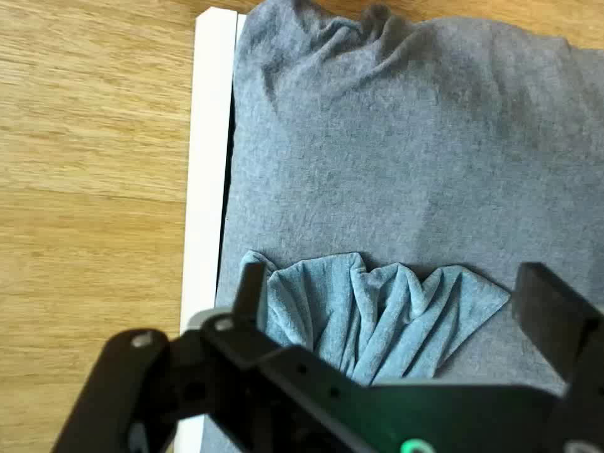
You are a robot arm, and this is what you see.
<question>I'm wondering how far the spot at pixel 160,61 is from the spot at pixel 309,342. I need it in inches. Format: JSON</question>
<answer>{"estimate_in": 27.6}</answer>
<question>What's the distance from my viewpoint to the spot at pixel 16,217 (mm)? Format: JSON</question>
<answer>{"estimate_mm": 1080}</answer>
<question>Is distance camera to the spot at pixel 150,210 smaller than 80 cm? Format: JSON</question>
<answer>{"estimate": false}</answer>
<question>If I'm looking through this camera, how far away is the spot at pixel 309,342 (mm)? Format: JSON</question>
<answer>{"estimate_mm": 811}</answer>
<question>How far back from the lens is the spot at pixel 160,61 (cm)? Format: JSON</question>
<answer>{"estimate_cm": 103.7}</answer>
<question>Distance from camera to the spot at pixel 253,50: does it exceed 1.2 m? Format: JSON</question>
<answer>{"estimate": false}</answer>
